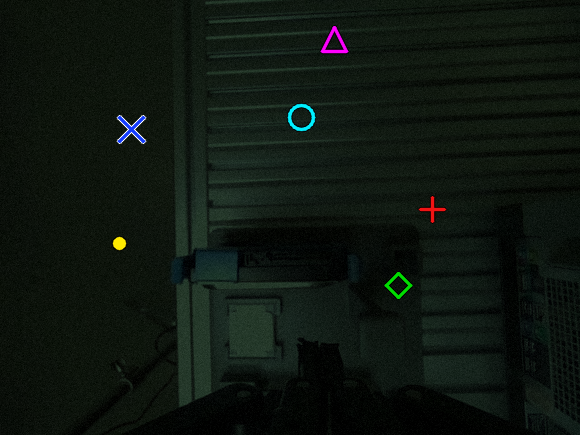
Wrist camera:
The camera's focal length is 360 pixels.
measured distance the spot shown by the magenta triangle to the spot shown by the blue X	108.5 centimeters
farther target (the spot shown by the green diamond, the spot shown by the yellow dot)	the spot shown by the yellow dot
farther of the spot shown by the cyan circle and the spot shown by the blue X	the spot shown by the blue X
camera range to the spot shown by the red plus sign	37.0 centimeters
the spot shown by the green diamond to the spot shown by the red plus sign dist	8.7 centimeters
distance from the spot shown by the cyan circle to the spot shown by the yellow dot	107.9 centimeters
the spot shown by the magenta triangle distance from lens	38.2 centimeters
